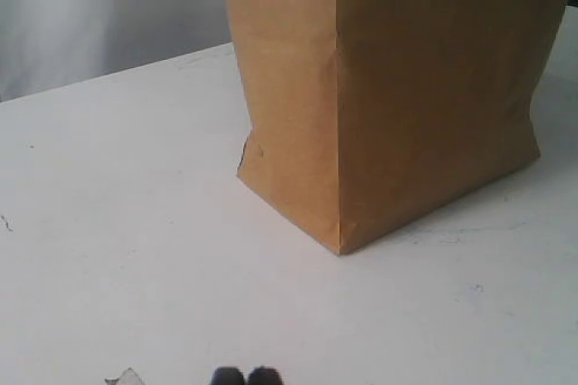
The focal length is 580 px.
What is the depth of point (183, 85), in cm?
68.8
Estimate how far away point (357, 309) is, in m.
0.36
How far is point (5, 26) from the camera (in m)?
0.71
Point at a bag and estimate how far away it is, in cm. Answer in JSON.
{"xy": [394, 106], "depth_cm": 35.2}
